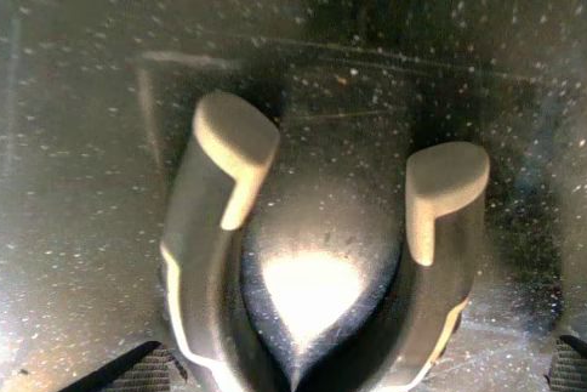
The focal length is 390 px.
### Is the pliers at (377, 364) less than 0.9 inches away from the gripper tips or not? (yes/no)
Yes.

